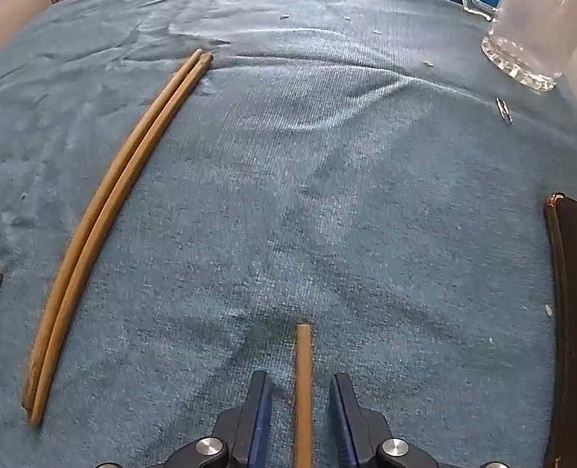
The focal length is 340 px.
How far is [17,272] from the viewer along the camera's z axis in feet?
0.467

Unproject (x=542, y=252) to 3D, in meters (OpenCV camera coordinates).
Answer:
(0.138, 0.004, 0.147)

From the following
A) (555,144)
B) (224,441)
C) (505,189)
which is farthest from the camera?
(555,144)

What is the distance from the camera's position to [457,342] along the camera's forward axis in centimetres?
12.7

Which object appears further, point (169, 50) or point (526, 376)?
point (169, 50)

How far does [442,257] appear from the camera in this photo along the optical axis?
14.5 centimetres

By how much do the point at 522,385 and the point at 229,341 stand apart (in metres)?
0.135

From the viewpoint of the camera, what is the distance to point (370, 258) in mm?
144

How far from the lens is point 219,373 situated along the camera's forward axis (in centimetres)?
12.2

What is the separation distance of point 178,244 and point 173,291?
0.87 inches

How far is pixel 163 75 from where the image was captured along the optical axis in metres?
0.207

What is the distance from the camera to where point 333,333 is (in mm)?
129

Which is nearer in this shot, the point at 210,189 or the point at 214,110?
the point at 210,189

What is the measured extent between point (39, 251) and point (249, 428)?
15.0 cm

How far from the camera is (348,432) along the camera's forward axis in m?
0.080

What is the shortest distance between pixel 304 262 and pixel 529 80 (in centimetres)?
26.5

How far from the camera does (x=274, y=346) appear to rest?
0.127m

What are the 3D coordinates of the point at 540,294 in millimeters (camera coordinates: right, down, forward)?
(129, 25, 136)

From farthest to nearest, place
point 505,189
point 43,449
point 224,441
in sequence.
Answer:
point 505,189 → point 43,449 → point 224,441

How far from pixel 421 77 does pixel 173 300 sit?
0.688 ft

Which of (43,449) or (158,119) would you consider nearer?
(43,449)

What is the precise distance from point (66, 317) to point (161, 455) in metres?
0.077

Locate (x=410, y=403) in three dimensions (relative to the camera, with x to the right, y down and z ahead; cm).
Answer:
(4.9, 6.6, 11.6)
